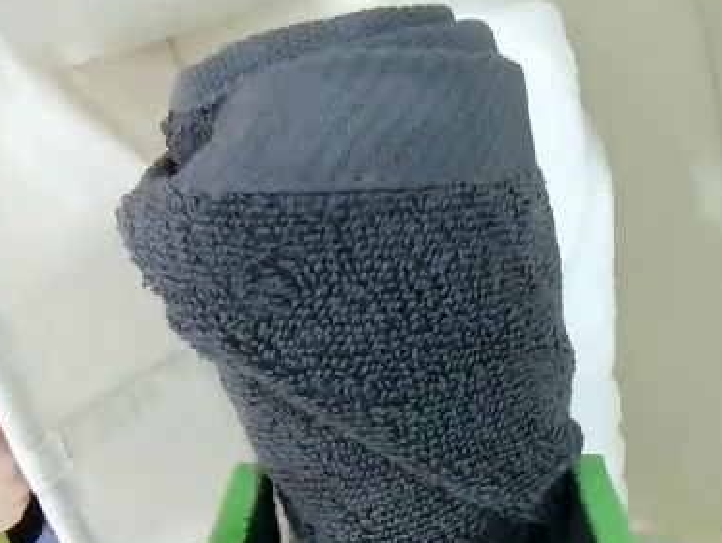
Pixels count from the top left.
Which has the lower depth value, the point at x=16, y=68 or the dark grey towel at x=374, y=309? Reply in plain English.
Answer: Between the point at x=16, y=68 and the dark grey towel at x=374, y=309, the one closer to the camera is the dark grey towel at x=374, y=309.
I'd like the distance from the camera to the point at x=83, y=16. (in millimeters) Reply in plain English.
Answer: The point at x=83, y=16 appears at a camera distance of 193 mm.
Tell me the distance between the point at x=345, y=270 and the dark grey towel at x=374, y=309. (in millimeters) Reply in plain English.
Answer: Measured point to point, the point at x=345, y=270 and the dark grey towel at x=374, y=309 are 7 mm apart.
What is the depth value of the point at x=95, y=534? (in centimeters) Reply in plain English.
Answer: The point at x=95, y=534 appears at a camera distance of 20.1 cm.
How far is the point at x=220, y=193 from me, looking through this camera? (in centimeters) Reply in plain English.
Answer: The point at x=220, y=193 appears at a camera distance of 10.0 cm.
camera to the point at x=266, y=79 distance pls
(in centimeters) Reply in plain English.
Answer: The point at x=266, y=79 lies at roughly 10.7 cm from the camera.
